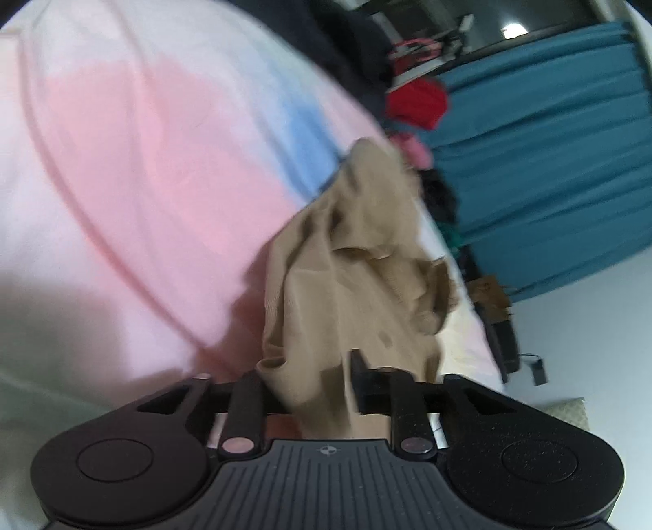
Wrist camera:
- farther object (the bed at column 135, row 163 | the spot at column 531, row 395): spot at column 531, row 395
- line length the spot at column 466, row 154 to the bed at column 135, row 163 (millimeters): 1701
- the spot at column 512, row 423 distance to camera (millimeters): 60
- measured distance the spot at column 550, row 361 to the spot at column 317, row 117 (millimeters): 2022
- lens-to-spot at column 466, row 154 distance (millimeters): 1434
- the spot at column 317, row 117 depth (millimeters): 321
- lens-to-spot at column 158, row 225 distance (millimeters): 117
